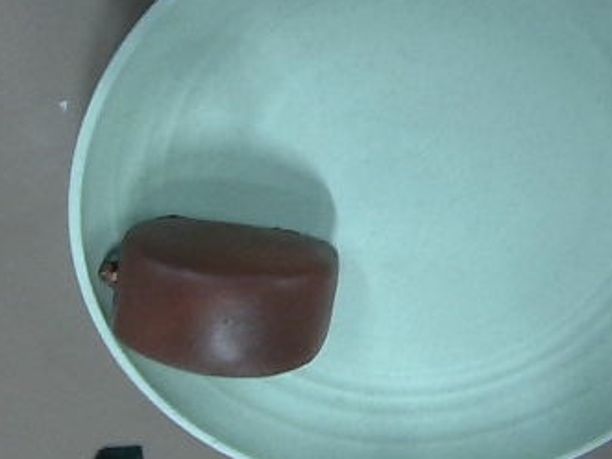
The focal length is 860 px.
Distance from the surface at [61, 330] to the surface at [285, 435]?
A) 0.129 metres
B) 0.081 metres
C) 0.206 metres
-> B
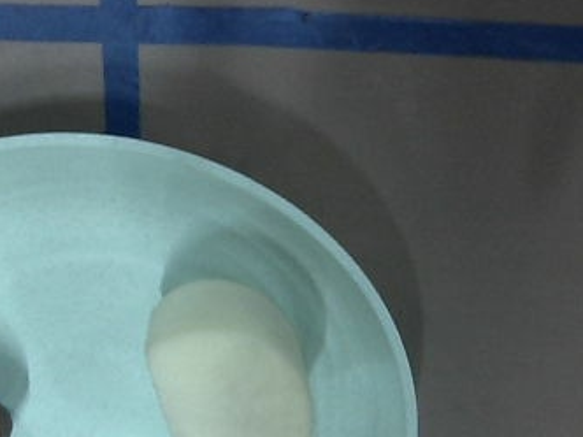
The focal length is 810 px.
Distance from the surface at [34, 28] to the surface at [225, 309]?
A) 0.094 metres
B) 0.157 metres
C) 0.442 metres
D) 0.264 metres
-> A
